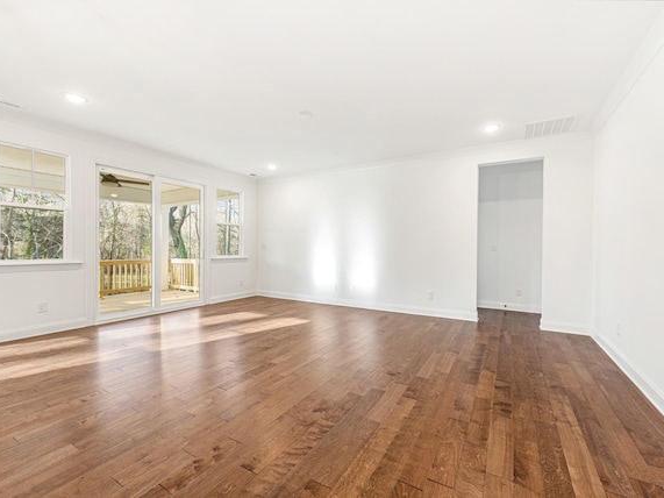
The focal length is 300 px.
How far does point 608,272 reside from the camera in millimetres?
3046

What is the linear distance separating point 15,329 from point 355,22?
192 inches

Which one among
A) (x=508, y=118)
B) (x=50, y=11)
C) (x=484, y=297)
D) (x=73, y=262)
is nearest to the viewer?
(x=50, y=11)

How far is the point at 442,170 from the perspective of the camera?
186 inches

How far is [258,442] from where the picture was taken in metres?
1.74

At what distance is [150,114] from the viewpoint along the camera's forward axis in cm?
360

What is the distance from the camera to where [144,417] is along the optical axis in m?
2.03

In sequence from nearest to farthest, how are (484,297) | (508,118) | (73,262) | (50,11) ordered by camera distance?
1. (50,11)
2. (508,118)
3. (73,262)
4. (484,297)

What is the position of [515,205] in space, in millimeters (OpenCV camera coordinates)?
(3255, -771, 5182)

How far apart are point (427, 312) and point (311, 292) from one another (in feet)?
7.86

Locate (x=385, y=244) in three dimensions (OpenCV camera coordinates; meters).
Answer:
(0.95, -0.07, 5.28)

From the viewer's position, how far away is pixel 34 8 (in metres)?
2.05

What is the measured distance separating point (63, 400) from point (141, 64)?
2662 mm

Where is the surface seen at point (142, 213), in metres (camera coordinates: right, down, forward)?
(-3.06, -0.58, 5.10)

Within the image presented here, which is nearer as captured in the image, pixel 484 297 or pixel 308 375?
pixel 308 375

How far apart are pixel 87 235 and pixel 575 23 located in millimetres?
5645

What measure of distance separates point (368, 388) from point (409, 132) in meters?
3.13

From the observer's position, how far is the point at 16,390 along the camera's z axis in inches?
96.3

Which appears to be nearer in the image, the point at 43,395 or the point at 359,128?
the point at 43,395

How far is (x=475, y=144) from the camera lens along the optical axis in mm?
4310

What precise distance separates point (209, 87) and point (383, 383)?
3104 mm

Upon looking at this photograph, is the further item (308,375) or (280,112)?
(280,112)

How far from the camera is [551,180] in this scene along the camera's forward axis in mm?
3930
